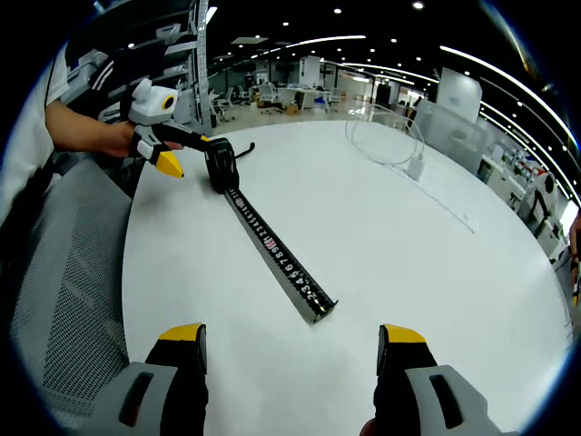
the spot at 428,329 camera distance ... 15.4 cm.
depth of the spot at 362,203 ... 30.1 cm.
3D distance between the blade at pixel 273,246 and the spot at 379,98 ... 635.2 cm.
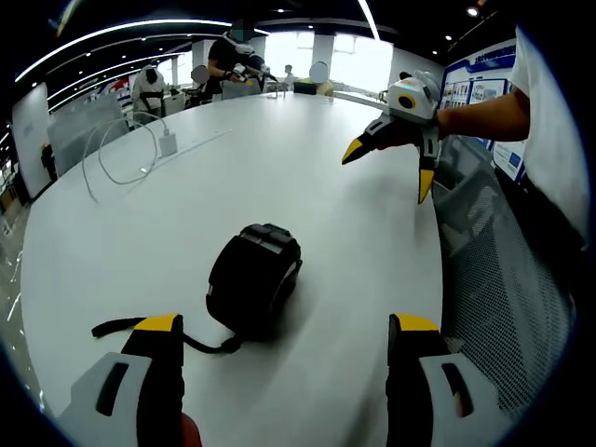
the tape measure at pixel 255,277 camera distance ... 11.4 cm.
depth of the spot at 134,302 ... 16.2 cm.
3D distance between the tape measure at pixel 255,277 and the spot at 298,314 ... 9.3 cm.
